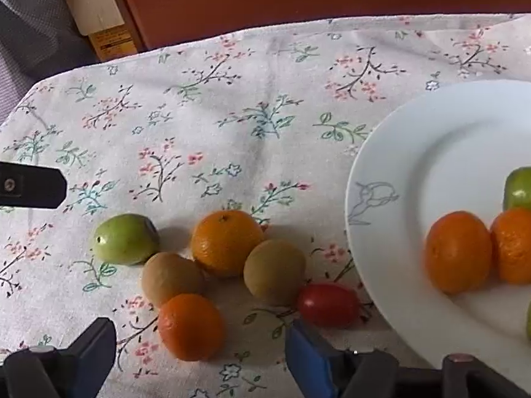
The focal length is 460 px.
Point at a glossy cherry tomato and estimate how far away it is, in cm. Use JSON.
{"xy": [329, 304], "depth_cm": 18.1}
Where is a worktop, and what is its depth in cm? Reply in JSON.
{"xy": [204, 127], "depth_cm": 31.0}
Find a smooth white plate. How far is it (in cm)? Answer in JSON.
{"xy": [420, 152], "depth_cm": 22.5}
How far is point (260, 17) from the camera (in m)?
0.358
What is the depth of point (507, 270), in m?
0.153
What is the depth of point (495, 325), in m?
0.156
